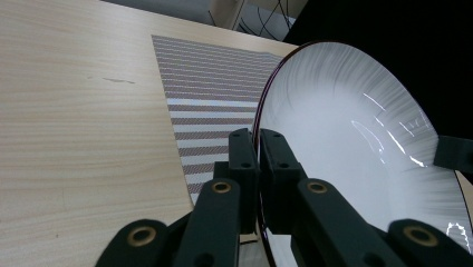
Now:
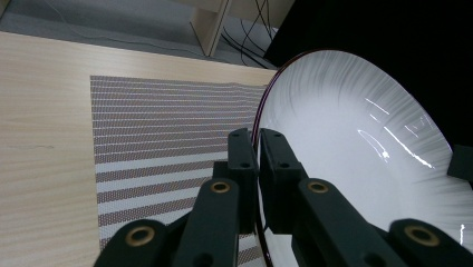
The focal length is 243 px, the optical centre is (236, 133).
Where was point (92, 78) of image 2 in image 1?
[152, 36]
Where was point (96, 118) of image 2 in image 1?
[162, 67]
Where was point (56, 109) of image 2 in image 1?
[130, 56]
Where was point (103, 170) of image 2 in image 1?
[172, 104]
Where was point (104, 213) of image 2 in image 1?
[178, 132]
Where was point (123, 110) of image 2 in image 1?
[180, 63]
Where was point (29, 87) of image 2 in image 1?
[108, 38]
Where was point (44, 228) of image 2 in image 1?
[138, 136]
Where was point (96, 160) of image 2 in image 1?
[166, 96]
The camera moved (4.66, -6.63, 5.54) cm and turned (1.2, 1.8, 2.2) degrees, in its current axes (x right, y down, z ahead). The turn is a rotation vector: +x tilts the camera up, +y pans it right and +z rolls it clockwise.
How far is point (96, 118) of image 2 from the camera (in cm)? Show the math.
Same point in image 1: (162, 67)
Lens distortion: small
With the camera's turn undone = (162, 67) rotated by (-1.2, -1.8, -2.2) degrees = (152, 75)
Disparity in x = 152 - 96 = 56 px
Pixels from centre = 152 - 236 = -84 px
Depth = (focal length × move right - pixels from centre × move ahead) / disparity = (243 × 4.66 - (-84) × 5.54) / 56 = (1132.38 - (-465.36)) / 56 = 1597.74 / 56 = 28.5 cm
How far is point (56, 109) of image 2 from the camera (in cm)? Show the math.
Same point in image 1: (130, 56)
Lens distortion: small
With the camera's turn undone = (130, 56) rotated by (-1.2, -1.8, -2.2) degrees = (119, 65)
Disparity in x = 119 - 56 = 63 px
Pixels from centre = 119 - 236 = -117 px
Depth = (focal length × move right - pixels from centre × move ahead) / disparity = (243 × 4.66 - (-117) × 5.54) / 63 = (1132.38 - (-648.18)) / 63 = 1780.56 / 63 = 28.3 cm
